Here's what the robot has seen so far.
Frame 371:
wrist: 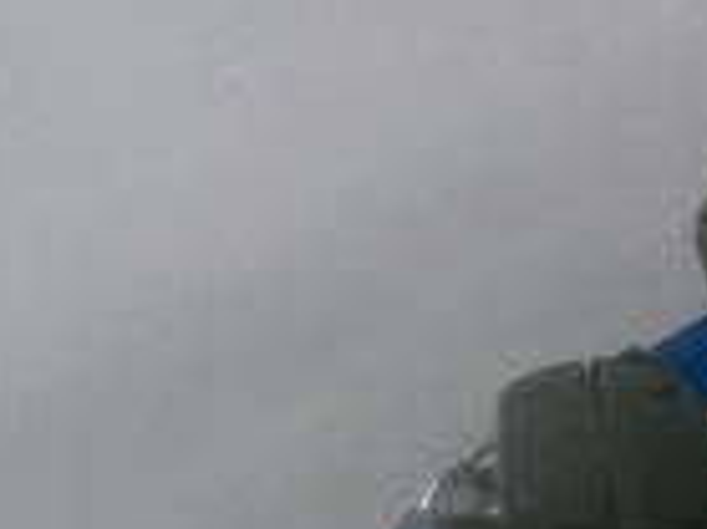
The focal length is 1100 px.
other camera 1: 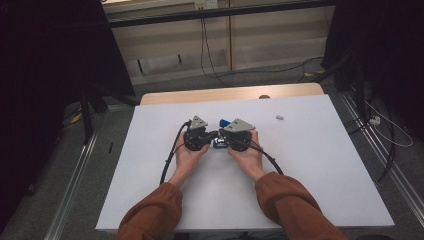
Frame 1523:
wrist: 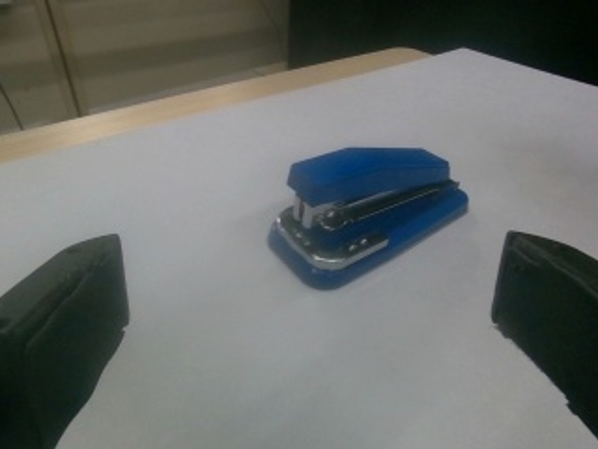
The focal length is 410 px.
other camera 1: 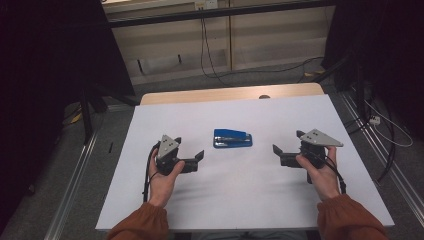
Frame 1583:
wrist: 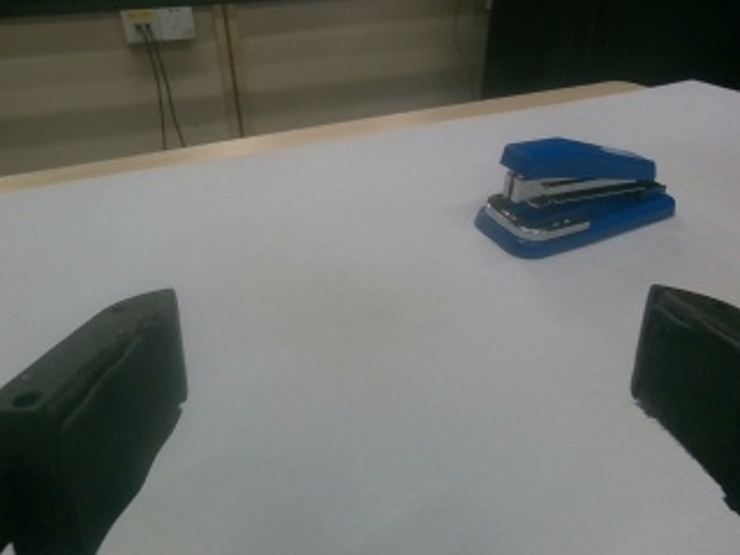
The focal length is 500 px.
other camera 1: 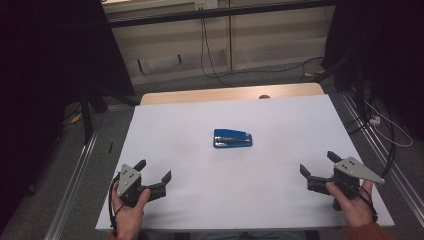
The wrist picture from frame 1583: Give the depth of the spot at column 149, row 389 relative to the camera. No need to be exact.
Around 8 centimeters.
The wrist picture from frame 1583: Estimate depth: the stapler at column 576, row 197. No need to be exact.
Around 31 centimeters.
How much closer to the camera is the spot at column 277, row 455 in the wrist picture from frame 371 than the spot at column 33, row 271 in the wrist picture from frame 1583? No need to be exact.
13 centimeters.
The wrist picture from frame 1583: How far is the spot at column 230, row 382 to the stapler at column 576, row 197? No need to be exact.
Around 23 centimeters.
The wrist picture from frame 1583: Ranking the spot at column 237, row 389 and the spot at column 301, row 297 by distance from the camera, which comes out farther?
The spot at column 301, row 297.
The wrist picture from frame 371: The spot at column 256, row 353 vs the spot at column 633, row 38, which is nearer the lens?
The spot at column 256, row 353.
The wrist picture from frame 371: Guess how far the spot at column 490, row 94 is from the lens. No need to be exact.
Around 21 centimeters.
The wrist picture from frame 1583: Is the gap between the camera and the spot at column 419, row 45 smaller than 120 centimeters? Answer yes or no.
No.
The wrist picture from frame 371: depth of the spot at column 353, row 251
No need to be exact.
Around 18 centimeters.
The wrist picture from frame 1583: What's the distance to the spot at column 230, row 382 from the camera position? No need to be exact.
Around 22 centimeters.
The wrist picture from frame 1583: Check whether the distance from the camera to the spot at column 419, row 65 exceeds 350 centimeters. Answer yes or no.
No.
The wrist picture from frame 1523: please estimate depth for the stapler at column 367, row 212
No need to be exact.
Around 23 centimeters.
